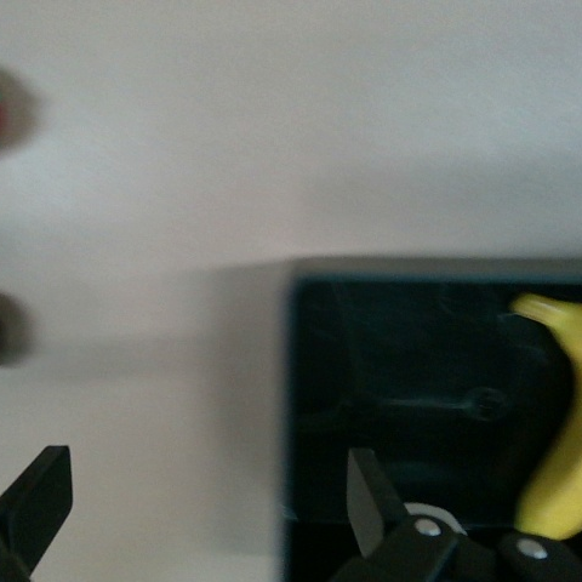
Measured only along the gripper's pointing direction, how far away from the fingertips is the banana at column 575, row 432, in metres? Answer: ~0.168 m
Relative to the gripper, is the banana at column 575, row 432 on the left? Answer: no
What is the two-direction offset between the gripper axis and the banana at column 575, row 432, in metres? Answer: right by 0.253 m, then down by 0.051 m
